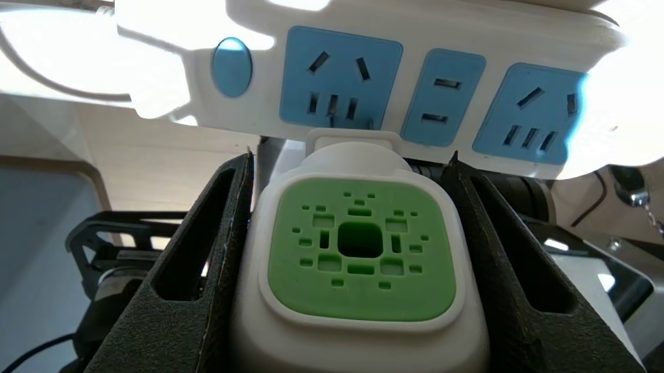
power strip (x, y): (x=391, y=72)
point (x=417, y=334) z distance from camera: 0.071 m
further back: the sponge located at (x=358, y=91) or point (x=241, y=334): Not found
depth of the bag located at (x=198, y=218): Bag not found
